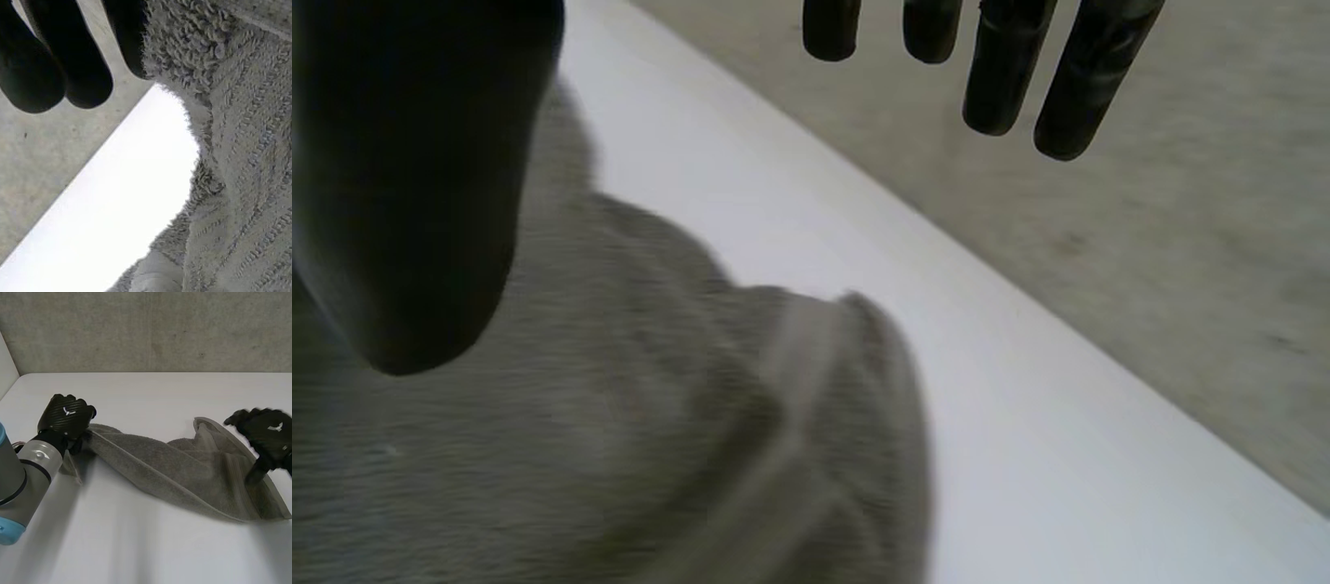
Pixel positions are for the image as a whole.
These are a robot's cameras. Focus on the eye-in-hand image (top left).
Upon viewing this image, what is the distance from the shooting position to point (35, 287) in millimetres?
507

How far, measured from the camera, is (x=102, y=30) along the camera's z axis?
0.654 meters

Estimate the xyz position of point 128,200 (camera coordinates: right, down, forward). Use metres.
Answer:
(-0.020, 0.060, 0.481)

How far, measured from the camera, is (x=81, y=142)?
0.666m

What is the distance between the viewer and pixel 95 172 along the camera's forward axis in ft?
2.014

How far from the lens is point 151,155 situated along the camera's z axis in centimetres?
51.3

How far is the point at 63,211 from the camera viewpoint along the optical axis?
2.004 ft

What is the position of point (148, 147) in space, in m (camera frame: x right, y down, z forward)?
(0.004, 0.001, 0.534)

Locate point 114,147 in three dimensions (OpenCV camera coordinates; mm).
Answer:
(-47, 2, 630)

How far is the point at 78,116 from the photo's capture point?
2.162ft

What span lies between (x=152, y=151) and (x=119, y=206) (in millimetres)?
78

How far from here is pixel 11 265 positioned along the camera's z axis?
2.030 ft

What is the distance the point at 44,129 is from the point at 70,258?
0.224 m

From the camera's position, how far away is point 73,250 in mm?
501

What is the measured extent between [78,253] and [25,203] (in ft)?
0.647
